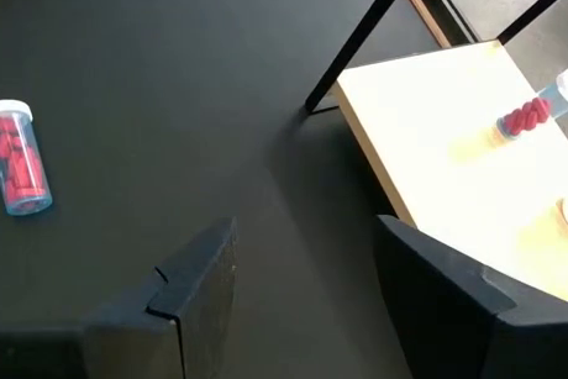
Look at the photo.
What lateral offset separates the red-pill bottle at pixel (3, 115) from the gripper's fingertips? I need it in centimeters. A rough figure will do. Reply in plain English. The left-right offset of the red-pill bottle at pixel (3, 115) with respect to the end effector is 16 cm left.
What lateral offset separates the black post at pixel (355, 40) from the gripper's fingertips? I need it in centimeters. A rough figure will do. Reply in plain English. The left-right offset of the black post at pixel (355, 40) with respect to the end effector is 4 cm right.
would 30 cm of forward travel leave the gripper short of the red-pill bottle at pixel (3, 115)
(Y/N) N.
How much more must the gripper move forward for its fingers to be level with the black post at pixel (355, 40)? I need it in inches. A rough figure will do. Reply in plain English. The gripper's remaining advance to be level with the black post at pixel (355, 40) is 7 in.
